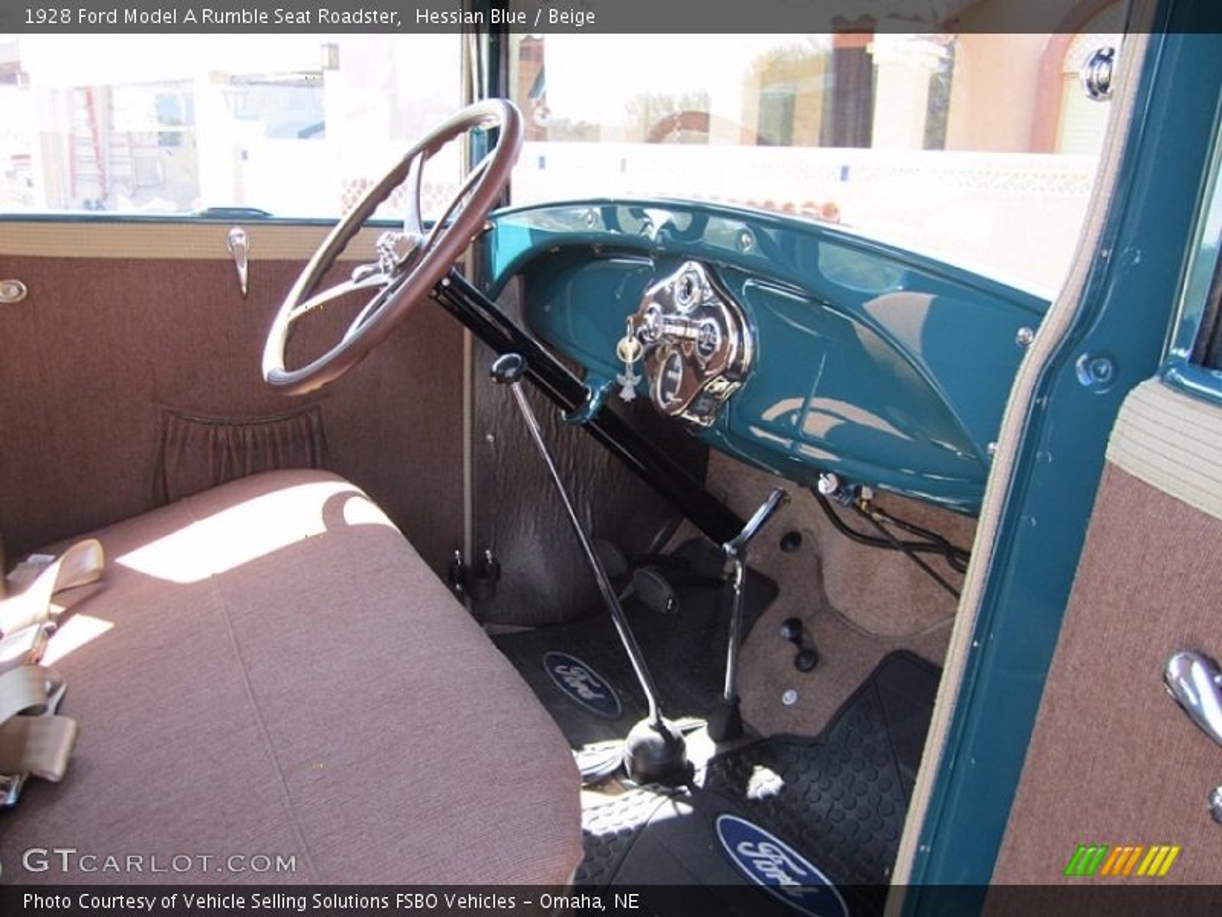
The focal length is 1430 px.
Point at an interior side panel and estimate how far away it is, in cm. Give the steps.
Pixel: (538, 508)
Edge pixels: (517, 288), (562, 618)
Size in pixels = sqrt((562 - 517)^2 + (618 - 288)^2) = 333 px
Actual size ≈ 41.5 cm
Depth = focal length * actual size / size in pixels = 1430 * 41.5 / 333 = 178.2 cm
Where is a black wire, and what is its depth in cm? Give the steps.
Pixel: (894, 543)
Edge pixels: (811, 492), (969, 560)
Size in pixels = sqrt((969 - 811)^2 + (560 - 492)^2) = 172 px
Actual size ≈ 16.8 cm
Depth = focal length * actual size / size in pixels = 1430 * 16.8 / 172 = 139.7 cm
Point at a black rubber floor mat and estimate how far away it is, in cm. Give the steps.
Pixel: (607, 670)
Edge pixels: (536, 694), (775, 596)
Size in pixels = sqrt((775 - 536)^2 + (694 - 596)^2) = 258 px
Actual size ≈ 30.4 cm
Depth = focal length * actual size / size in pixels = 1430 * 30.4 / 258 = 168.5 cm
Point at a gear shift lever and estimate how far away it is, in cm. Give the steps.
Pixel: (651, 732)
Edge pixels: (507, 353), (672, 781)
Size in pixels = sqrt((672 - 507)^2 + (781 - 353)^2) = 459 px
Actual size ≈ 46.5 cm
Depth = focal length * actual size / size in pixels = 1430 * 46.5 / 459 = 144.9 cm
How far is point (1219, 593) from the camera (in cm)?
82.4
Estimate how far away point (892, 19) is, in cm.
126.1
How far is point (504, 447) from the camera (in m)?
1.76
